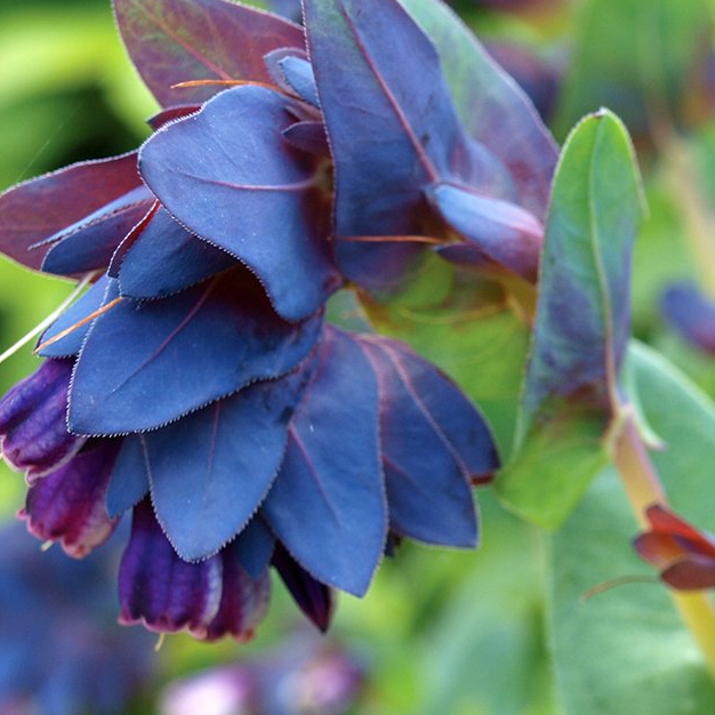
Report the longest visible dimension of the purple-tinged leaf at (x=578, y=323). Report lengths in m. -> Approximately 0.051 m
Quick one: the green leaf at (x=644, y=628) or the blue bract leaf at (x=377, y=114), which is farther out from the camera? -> The green leaf
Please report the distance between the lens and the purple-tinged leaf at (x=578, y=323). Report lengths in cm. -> Approximately 27.1 cm
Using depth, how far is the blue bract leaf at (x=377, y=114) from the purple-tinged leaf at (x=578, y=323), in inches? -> Approximately 1.4 in
